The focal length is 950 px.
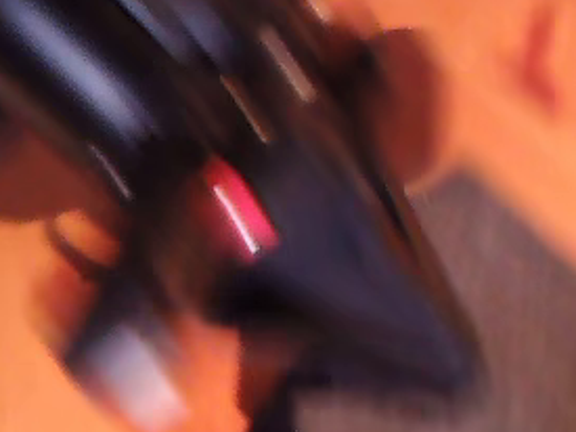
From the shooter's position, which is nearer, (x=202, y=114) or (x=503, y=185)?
(x=202, y=114)

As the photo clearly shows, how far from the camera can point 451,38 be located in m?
0.385

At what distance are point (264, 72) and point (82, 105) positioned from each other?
1.32 inches

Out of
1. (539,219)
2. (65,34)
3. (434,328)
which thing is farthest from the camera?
(539,219)

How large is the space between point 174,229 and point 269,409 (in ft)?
0.540

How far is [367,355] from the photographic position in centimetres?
21.7

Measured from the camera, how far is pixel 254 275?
0.184 meters

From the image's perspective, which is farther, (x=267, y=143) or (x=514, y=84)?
(x=514, y=84)

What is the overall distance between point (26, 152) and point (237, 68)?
25.7 centimetres

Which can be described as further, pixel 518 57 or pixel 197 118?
pixel 518 57

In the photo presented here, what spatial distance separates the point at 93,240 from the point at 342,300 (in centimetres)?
20.0

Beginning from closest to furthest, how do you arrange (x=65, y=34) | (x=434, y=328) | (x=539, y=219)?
(x=65, y=34) → (x=434, y=328) → (x=539, y=219)

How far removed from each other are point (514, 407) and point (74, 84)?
7.54 inches

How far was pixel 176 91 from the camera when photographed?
0.173 metres

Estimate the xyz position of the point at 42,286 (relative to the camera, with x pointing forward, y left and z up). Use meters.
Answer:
(0.375, 0.096, -0.028)

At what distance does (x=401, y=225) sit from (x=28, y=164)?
0.789 ft

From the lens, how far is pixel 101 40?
0.558ft

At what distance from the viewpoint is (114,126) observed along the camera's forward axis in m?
0.175

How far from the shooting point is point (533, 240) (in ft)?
1.090

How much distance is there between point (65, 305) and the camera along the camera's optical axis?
1.207 feet

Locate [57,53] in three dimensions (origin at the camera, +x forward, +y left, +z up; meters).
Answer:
(0.170, 0.040, 0.028)

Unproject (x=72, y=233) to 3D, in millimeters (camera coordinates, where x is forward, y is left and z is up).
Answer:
(384, 86, -7)

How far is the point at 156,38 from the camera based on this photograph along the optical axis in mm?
171
